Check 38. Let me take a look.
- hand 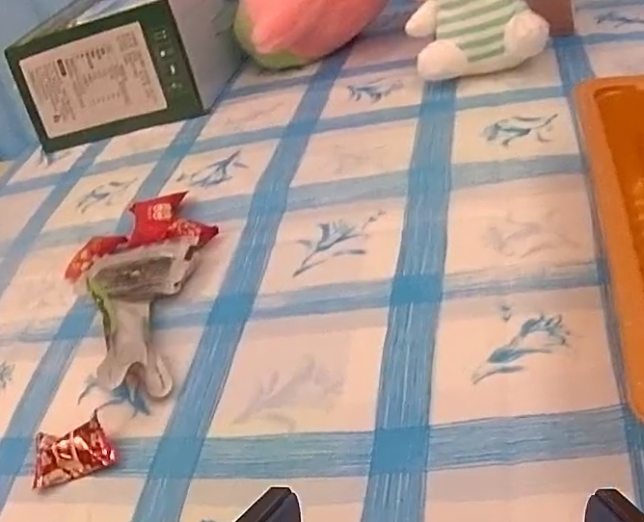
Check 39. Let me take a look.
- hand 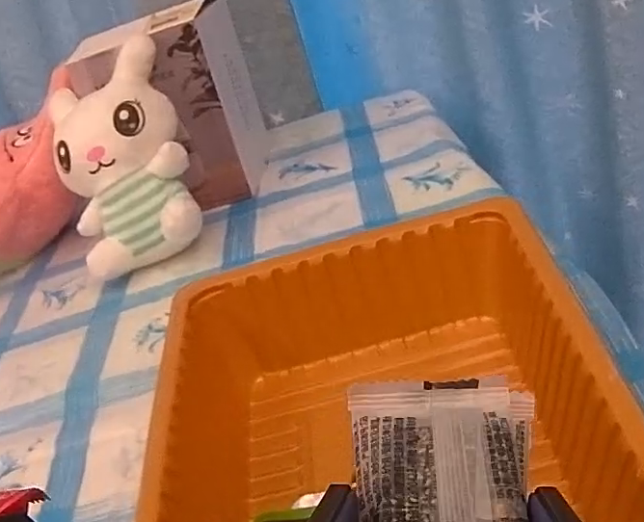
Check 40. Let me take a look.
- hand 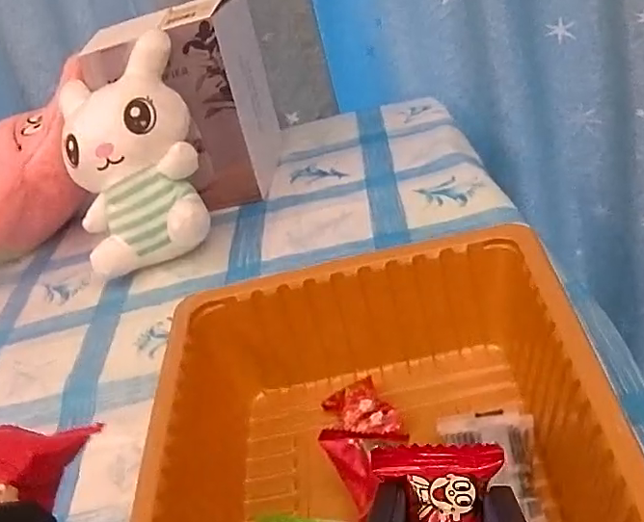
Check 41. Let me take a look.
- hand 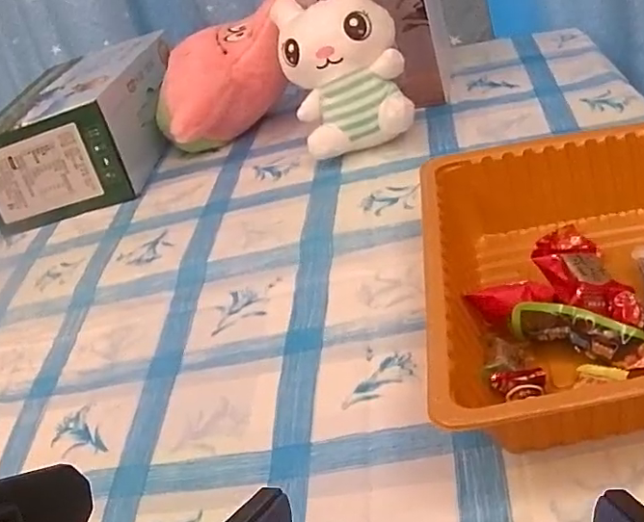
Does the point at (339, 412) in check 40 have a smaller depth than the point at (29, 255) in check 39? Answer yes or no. Yes
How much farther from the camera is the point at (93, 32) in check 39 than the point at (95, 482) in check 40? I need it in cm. 48.9 cm
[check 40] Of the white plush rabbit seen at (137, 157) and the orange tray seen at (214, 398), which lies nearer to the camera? The orange tray
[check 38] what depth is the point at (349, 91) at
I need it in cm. Around 66.2 cm
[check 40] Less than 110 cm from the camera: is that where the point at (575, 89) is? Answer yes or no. Yes
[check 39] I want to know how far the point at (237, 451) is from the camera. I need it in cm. Around 39.3 cm
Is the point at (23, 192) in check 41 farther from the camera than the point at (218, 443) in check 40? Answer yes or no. Yes
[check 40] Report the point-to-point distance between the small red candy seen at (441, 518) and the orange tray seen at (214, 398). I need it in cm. Around 28.5 cm
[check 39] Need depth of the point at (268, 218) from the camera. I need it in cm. Around 64.7 cm
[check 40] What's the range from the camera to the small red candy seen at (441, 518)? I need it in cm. Around 13.4 cm
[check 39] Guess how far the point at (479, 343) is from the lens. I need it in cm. Around 42.3 cm
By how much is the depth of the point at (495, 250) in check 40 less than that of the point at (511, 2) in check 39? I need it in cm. 35.1 cm
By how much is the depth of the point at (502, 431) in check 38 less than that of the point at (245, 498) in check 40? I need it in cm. 6.2 cm
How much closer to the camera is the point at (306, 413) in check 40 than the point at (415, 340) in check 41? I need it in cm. 7.4 cm
